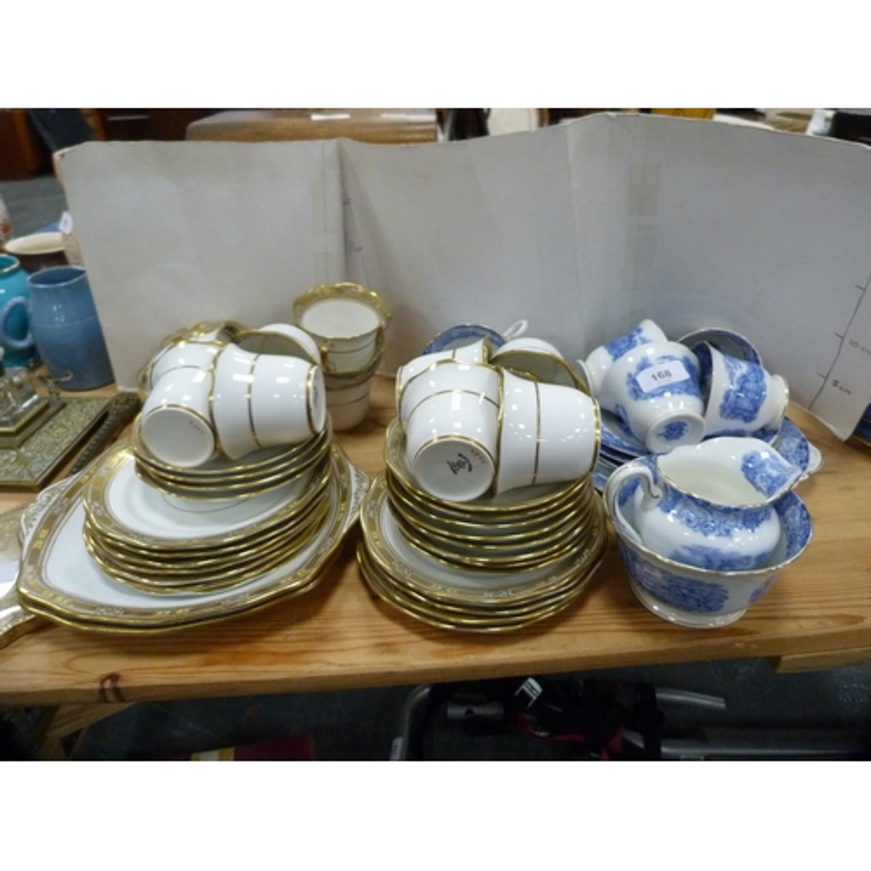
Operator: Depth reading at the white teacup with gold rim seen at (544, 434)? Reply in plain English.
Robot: The distance from the camera to the white teacup with gold rim seen at (544, 434) comes out to 52 cm.
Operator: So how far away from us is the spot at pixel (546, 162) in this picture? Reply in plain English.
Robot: The z-distance from the camera to the spot at pixel (546, 162) is 67 cm.
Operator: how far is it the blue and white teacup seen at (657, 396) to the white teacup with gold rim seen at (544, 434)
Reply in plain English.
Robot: A straight line from the blue and white teacup seen at (657, 396) to the white teacup with gold rim seen at (544, 434) would be 17 cm long.
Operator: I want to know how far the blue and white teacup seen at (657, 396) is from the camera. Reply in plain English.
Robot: In camera coordinates, the blue and white teacup seen at (657, 396) has a depth of 65 cm.
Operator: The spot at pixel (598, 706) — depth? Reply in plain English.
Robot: The distance from the camera to the spot at pixel (598, 706) comes out to 83 cm.
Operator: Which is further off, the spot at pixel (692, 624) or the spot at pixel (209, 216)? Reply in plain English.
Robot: Between the spot at pixel (692, 624) and the spot at pixel (209, 216), the more distant from the lens is the spot at pixel (209, 216).
